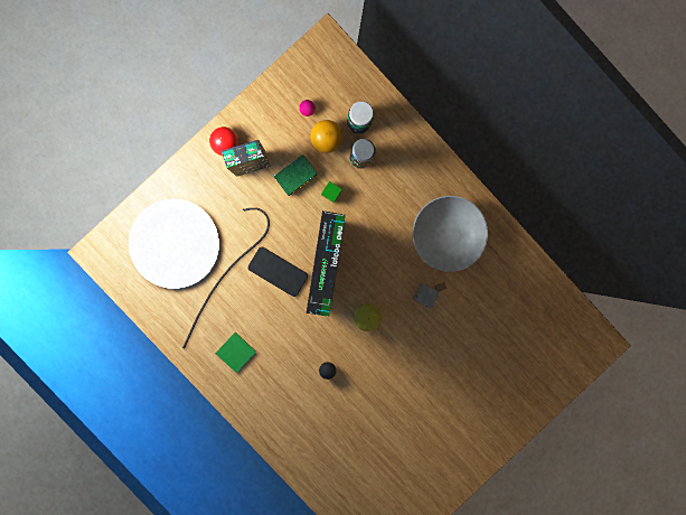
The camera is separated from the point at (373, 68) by 1.5 metres.
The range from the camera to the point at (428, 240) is 1.6 metres.
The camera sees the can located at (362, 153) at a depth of 1.4 metres.
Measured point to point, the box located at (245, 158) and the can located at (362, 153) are 0.3 metres apart.
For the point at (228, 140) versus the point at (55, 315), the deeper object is the point at (228, 140).
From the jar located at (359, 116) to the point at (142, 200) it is 0.6 metres.
